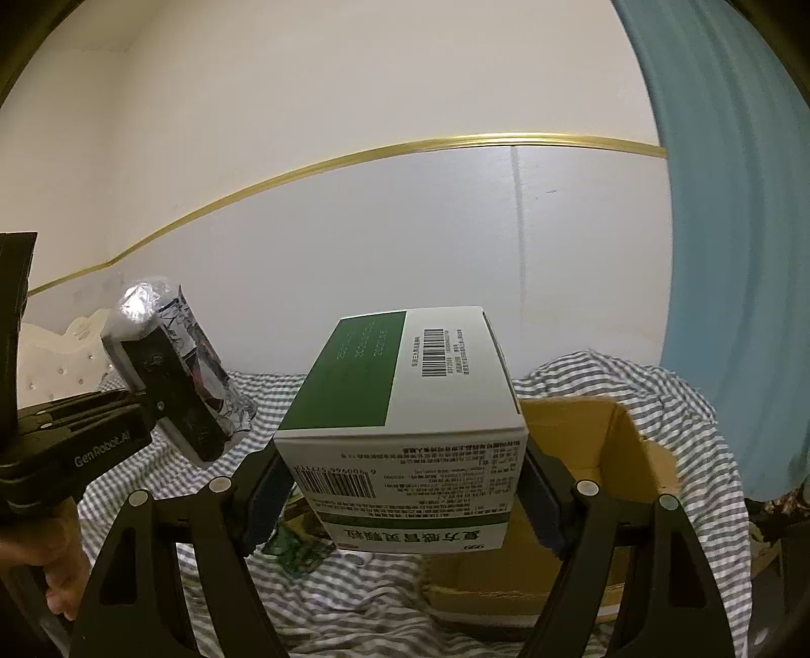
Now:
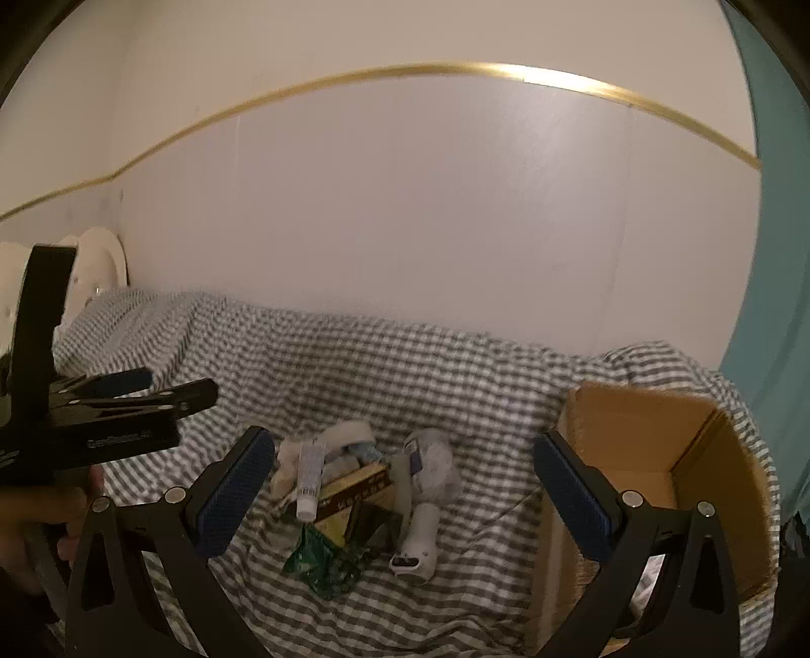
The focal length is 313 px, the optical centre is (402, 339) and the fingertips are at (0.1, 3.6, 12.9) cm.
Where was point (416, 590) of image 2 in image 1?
[360, 570]
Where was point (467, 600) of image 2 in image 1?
[395, 574]
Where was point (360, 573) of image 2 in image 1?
[322, 559]
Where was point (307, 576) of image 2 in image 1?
[280, 559]
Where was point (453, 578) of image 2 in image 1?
[387, 559]
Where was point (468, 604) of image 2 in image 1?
[395, 577]
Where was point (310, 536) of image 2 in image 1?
[283, 530]
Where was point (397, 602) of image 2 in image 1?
[345, 578]
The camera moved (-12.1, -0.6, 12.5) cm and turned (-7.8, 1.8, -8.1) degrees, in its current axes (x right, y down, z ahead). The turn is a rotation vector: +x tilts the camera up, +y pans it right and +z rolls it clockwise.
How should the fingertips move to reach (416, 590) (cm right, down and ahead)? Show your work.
In image 1: (360, 570)
Lens distortion: too large to triangulate
Depth by eye ≈ 24.2 cm
Right of the camera ≈ 1.4 cm
Down from the camera ≈ 25.6 cm
From the fingertips = (right, down, depth) - fingertips = (1.4, 25.6, 24.2) - (0.1, 3.6, 12.9) = (1.3, 22.0, 11.3) cm
Would closing now pinch that exact spot? no
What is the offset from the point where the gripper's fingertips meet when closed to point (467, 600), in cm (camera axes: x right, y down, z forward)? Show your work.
In image 1: (395, 574)
Lens distortion: too large to triangulate
Depth by eye ≈ 22.1 cm
Right of the camera ≈ 6.3 cm
Down from the camera ≈ 25.5 cm
From the fingertips = (right, down, depth) - fingertips = (6.3, 25.5, 22.1) - (0.1, 3.6, 12.9) = (6.2, 21.9, 9.2) cm
Would closing now pinch that exact spot? no
